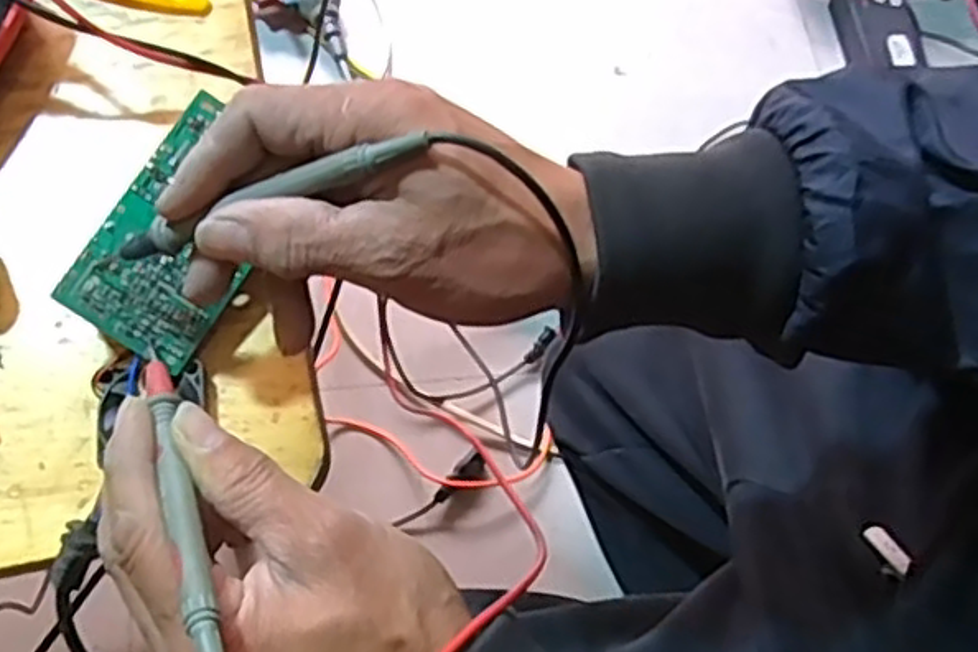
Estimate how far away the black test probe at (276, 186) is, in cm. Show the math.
Edges: (102, 258), (434, 137)
Physical size ≈ 11.8 cm
Apparent size = √((434 - 102)² + (258 - 137)²) = 353 px
Focal length ≈ 930 px
Depth = focal length × physical size / apparent size = 930 × 11.8 / 353 = 31.1 cm
